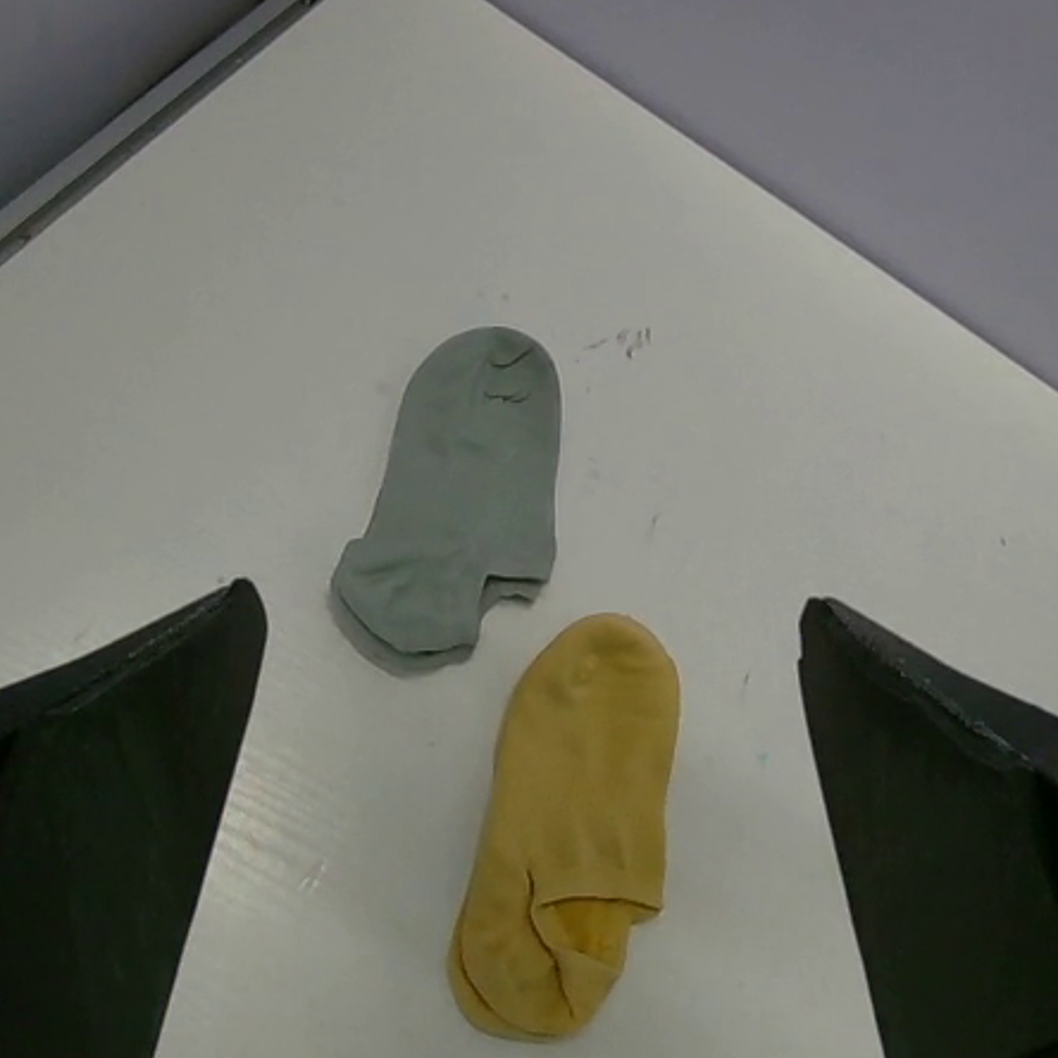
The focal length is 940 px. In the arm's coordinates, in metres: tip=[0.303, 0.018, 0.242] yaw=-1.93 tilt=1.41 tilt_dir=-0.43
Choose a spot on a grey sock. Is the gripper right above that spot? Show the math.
Grey sock: at (461, 527)
Going straight down, the gripper lands at: (305, 840)
Gap right in the picture ≈ 0.045 m
Gap up in the picture ≈ 0.128 m
Picture right, in the arm's axes = (cos(yaw), sin(yaw)) = (cos(-1.93), sin(-1.93)) = (-0.352, -0.936)
Picture up, in the arm's axes = (-sin(yaw), cos(yaw)) = (0.936, -0.352)
Move = gap right × picture right + gap up × picture up = 0.045 × (-0.352, -0.936) + 0.128 × (0.936, -0.352) = (0.104, -0.087) m
New position = tip + move = (0.303, 0.018) + (0.104, -0.087) = (0.407, -0.069) m
Length of the move = √(0.104² + (-0.087)²) = 0.136 m
Lined up (within 0.02 m)? 0.136 ≥ 0.02, so no
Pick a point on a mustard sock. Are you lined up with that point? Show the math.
Mustard sock: at (573, 844)
Going straight down, the gripper lands at: (305, 840)
Gap right in the picture ≈ 0.098 m
Gap up in the picture ≈ 0.003 m
Picture right, in the arm's axes = (cos(yaw), sin(yaw)) = (cos(-1.93), sin(-1.93)) = (-0.352, -0.936)
Picture up, in the arm's axes = (-sin(yaw), cos(yaw)) = (0.936, -0.352)
Move = gap right × picture right + gap up × picture up = 0.098 × (-0.352, -0.936) + 0.003 × (0.936, -0.352) = (-0.032, -0.093) m
New position = tip + move = (0.303, 0.018) + (-0.032, -0.093) = (0.271, -0.075) m
Length of the move = √((-0.032)² + (-0.093)²) = 0.098 m
Lined up (within 0.02 m)? 0.098 ≥ 0.02, so no
